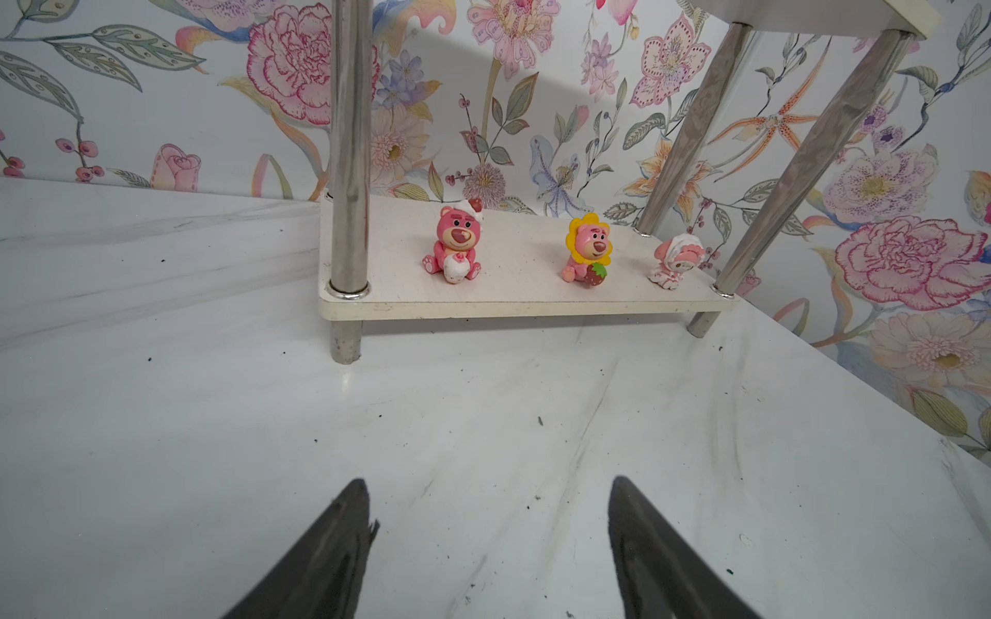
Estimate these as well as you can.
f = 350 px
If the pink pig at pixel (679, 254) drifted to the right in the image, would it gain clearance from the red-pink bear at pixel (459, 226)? yes
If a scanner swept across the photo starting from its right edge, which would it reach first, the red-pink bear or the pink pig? the pink pig
